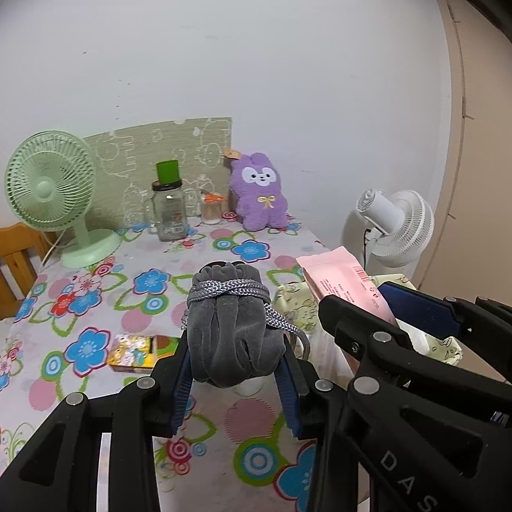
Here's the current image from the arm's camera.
(1) To land on the grey velvet drawstring pouch, should the purple plush bunny move up or down on screen?
Solution: down
(2) If the purple plush bunny stays put, does the grey velvet drawstring pouch need a nudge closer to the camera or farther from the camera to meet it?
Solution: farther
(3) Should the small yellow printed carton near <141, 352> be moved right or left so that it lands in the horizontal middle of the photo?
Solution: right
(4) In relation to the green lid, is the green fan right or left in the image?
Solution: left
(5) The green fan stays put while the grey velvet drawstring pouch is moved to it. Is that move closer to the camera or farther from the camera?
Solution: farther
